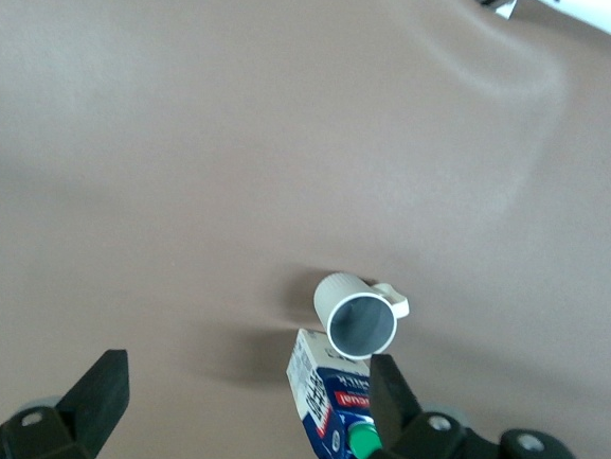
Right or left: which way to slide the gripper toward the cup seen at 359,317? Answer: Right.
How far forward, along the gripper's axis, is the cup seen at 359,317 from the tips of the jaws? Answer: Roughly 0.360 m.
Say how far the tool tip is from the milk seen at 341,408. Answer: Roughly 0.280 m.
